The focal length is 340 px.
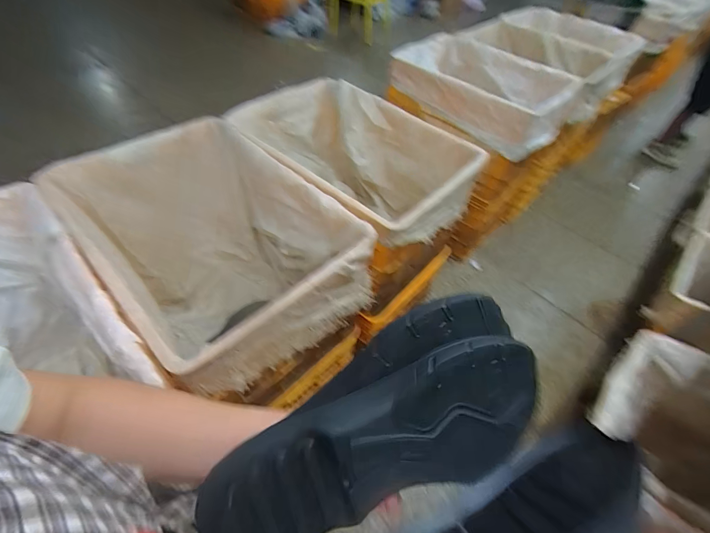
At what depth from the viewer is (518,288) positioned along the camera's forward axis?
1790mm

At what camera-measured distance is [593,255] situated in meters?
1.868

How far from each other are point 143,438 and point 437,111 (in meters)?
1.587

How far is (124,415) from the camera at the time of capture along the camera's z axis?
283 millimetres

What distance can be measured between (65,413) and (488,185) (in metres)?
1.512

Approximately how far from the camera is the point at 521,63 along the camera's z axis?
156.5 centimetres

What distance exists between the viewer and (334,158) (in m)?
1.304

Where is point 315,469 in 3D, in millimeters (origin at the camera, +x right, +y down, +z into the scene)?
(-25, 127, 215)

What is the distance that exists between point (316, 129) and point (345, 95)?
176 mm

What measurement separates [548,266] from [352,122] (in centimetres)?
137.4

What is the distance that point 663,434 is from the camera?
3.407 ft

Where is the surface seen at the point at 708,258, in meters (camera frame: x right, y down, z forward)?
(1.363, -0.032, 1.323)

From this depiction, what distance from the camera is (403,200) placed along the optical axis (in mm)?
1256

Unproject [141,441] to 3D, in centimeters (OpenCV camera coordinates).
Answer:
(-17.0, 13.9, 27.4)

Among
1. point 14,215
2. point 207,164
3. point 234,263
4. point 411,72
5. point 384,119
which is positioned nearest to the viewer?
point 14,215

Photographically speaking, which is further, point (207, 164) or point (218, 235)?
point (218, 235)

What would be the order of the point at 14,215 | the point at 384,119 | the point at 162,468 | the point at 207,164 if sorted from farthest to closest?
the point at 384,119, the point at 207,164, the point at 14,215, the point at 162,468

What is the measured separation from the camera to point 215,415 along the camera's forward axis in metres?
0.297

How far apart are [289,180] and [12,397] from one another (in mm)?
706

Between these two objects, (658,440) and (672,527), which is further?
(658,440)

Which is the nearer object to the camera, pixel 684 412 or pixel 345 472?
pixel 345 472

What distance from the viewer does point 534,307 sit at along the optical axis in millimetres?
1730

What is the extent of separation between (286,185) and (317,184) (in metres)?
0.081
